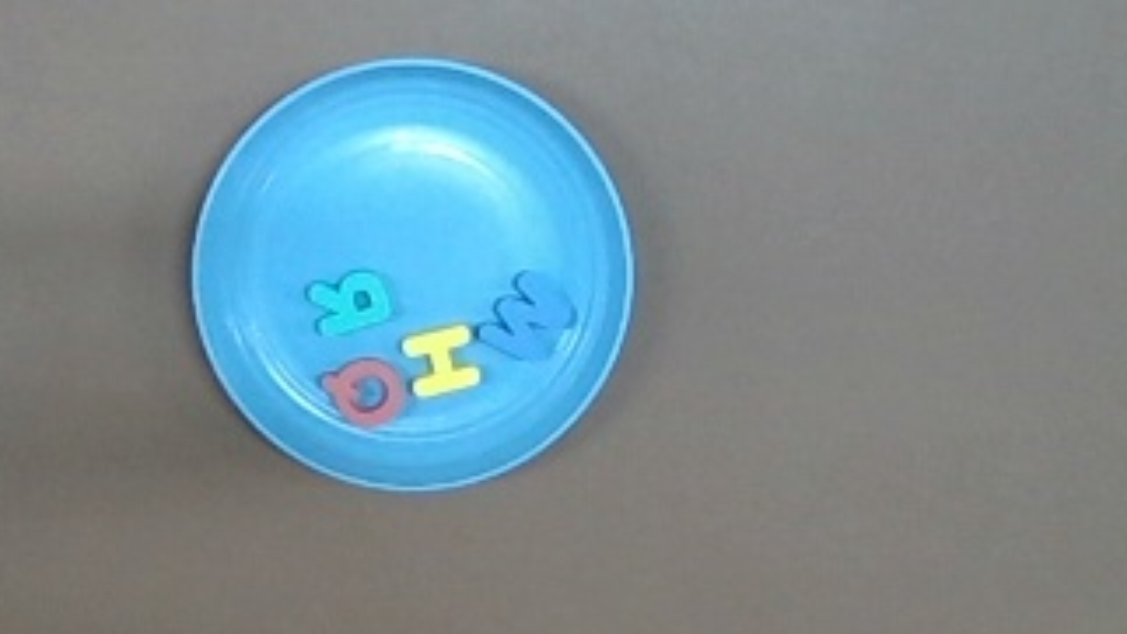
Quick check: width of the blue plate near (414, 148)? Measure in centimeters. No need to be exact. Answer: 20cm
